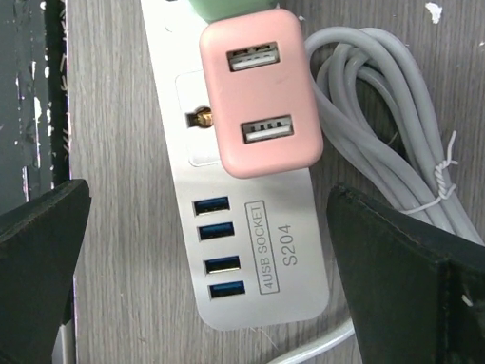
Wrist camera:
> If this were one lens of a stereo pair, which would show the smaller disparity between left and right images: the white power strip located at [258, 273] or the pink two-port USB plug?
the white power strip
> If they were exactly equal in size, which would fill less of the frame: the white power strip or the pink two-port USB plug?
the white power strip
